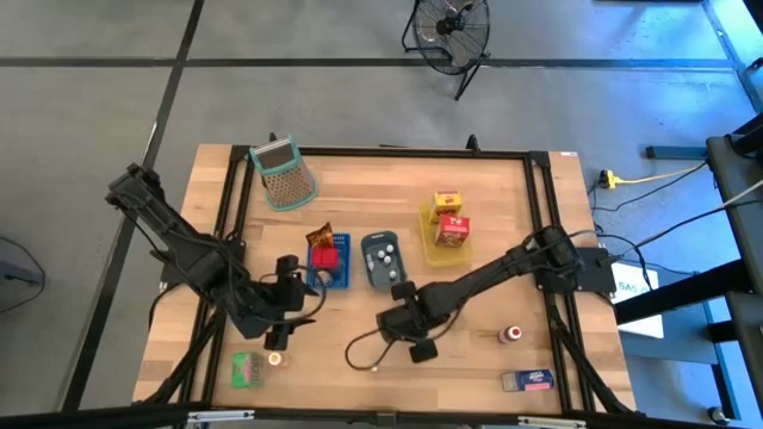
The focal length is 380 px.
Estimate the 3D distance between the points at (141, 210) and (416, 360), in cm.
62.7
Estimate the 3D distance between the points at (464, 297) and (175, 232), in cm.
52.2
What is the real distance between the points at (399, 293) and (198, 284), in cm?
46.1
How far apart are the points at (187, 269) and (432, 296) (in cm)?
43.5
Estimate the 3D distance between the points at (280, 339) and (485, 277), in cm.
39.2
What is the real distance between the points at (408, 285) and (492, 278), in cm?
27.8
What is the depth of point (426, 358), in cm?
85.6
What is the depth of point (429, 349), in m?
0.865
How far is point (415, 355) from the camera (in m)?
0.856
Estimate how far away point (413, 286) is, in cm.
92.7
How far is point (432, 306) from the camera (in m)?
0.731
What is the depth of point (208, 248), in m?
0.628
